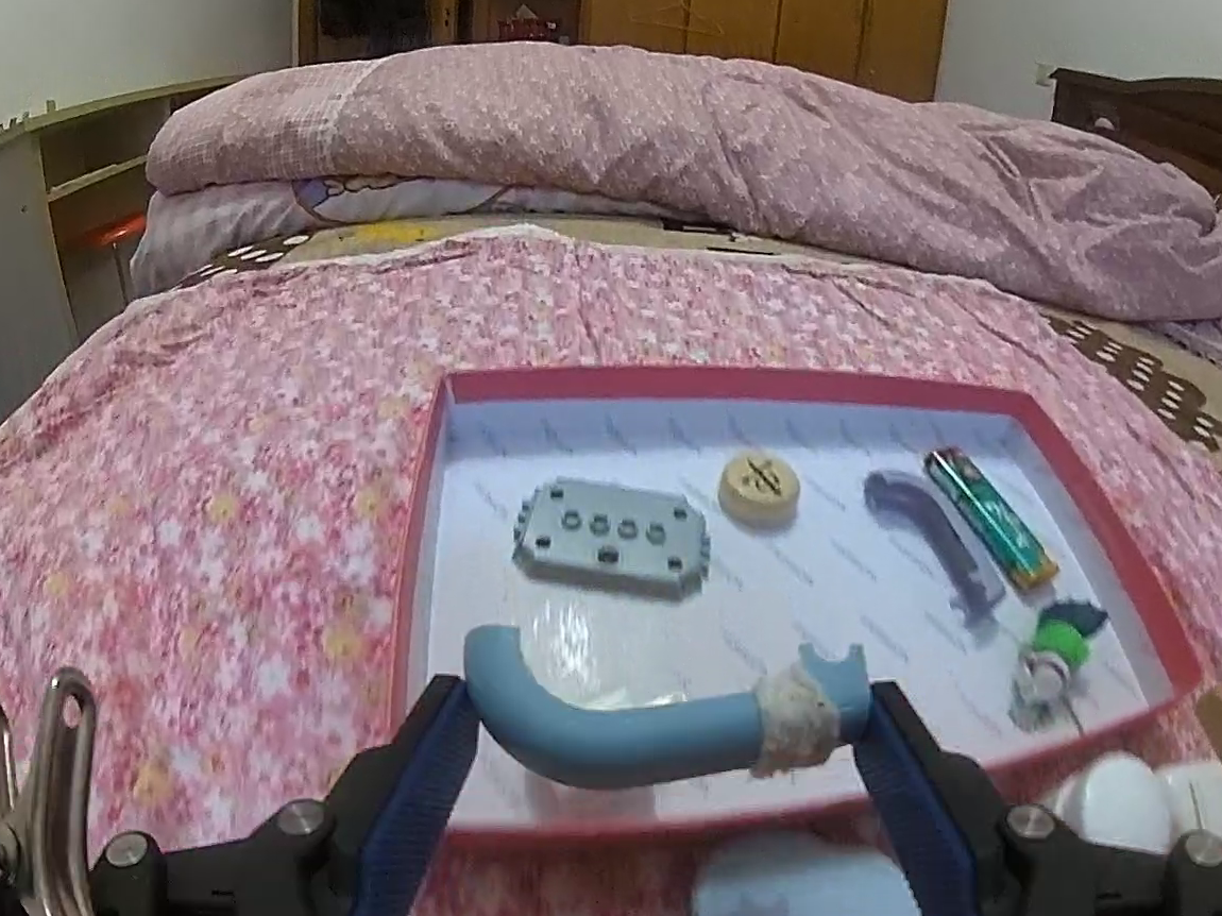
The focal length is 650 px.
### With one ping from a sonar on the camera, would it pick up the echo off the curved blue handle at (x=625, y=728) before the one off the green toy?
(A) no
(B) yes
(B)

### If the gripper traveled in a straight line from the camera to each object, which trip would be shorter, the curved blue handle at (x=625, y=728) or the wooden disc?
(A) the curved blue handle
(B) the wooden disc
(A)

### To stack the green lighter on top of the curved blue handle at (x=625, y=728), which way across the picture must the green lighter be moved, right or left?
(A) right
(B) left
(B)

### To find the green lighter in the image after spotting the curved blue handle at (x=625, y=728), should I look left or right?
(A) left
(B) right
(B)

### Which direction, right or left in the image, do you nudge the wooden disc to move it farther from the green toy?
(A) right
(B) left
(B)

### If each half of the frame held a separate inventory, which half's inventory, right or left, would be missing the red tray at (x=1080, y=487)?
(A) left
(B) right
(A)

